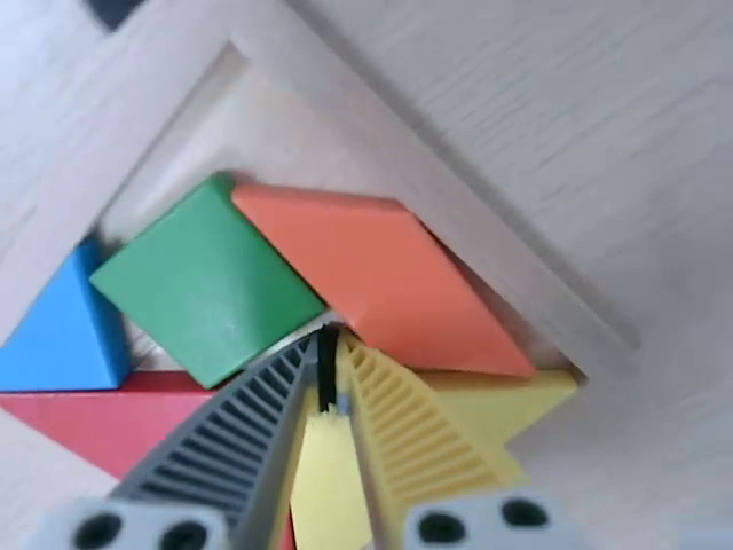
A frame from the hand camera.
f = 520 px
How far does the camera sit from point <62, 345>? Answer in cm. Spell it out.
twelve centimetres
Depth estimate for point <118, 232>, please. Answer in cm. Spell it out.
eleven centimetres
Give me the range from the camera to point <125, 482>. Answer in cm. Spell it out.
eight centimetres
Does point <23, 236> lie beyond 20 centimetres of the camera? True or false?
false
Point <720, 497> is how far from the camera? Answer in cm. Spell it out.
fifteen centimetres
